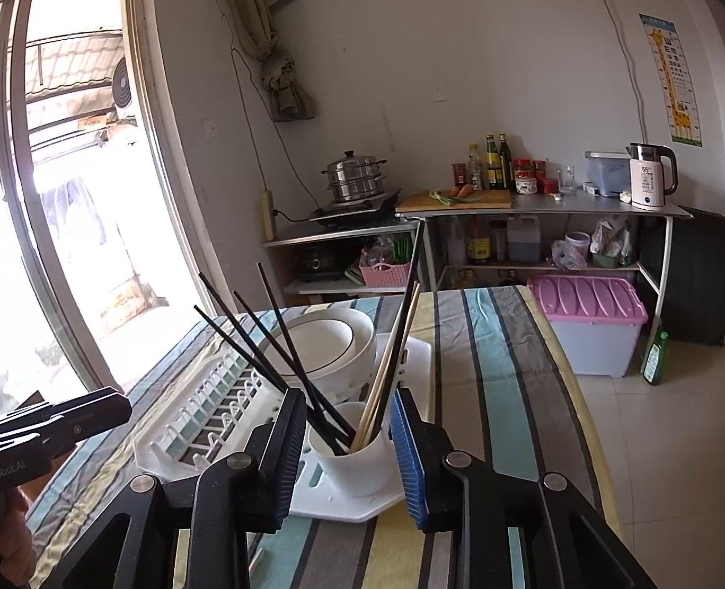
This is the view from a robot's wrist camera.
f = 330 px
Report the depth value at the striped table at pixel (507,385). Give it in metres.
0.351 m

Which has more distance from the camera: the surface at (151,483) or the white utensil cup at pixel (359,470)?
the white utensil cup at pixel (359,470)

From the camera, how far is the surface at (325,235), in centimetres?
132.8 cm

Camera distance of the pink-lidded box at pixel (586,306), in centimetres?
107.4 cm

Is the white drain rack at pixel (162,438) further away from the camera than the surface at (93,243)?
no

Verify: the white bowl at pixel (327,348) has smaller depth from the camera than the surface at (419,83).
yes

